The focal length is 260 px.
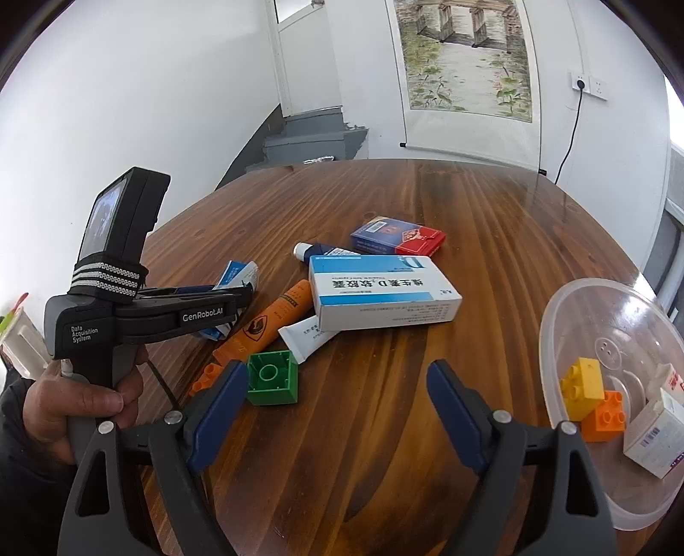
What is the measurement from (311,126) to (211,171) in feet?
2.666

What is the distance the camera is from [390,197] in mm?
426

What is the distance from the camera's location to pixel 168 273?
0.333 meters

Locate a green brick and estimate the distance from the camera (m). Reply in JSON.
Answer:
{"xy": [273, 377], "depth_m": 0.167}

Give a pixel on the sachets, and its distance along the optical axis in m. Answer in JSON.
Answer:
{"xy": [239, 274], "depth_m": 0.242}

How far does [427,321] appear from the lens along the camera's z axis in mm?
191

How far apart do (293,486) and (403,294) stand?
14.5 centimetres

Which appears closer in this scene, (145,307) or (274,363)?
(145,307)

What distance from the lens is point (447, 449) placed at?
123 millimetres

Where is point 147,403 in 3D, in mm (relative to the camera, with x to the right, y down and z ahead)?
(-162, 94, 167)

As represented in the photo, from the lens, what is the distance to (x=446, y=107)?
0.948 meters

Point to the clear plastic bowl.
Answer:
(556, 325)

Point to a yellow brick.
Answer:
[584, 387]

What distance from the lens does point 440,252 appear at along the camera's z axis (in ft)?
0.901

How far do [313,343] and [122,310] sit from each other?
129mm

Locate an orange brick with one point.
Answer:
(605, 415)

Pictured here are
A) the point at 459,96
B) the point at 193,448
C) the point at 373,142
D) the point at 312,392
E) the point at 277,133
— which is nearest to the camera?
the point at 193,448

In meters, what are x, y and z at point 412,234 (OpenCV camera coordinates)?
(0.081, -0.063, 0.272)

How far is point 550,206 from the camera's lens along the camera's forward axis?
0.358m

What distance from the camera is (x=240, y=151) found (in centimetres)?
172.9

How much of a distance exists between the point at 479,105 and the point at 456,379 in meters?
1.284

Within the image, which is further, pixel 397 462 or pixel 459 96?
pixel 459 96
